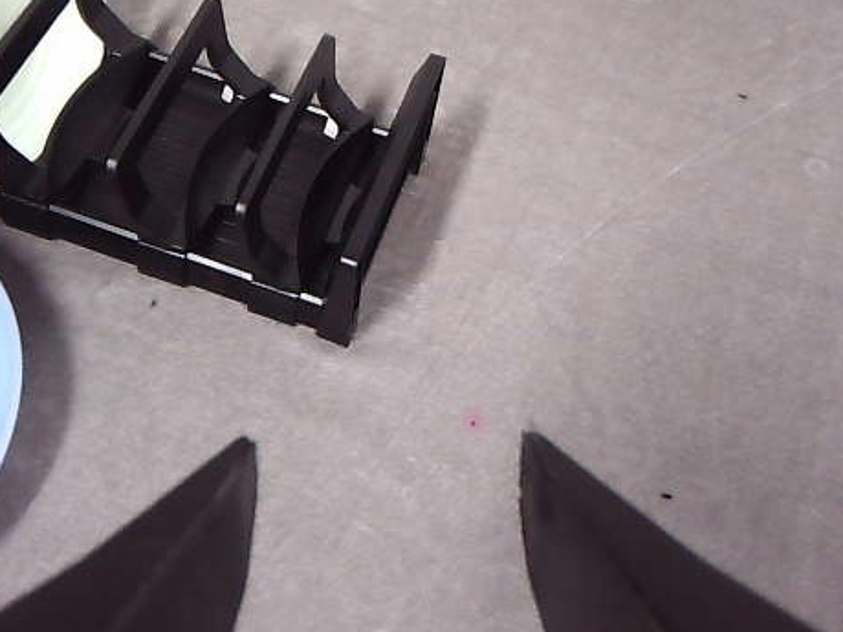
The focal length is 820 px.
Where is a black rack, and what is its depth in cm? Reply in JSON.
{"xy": [248, 193], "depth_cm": 33.3}
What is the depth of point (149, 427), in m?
0.360
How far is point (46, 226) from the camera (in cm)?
39.1
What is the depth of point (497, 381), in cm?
38.5
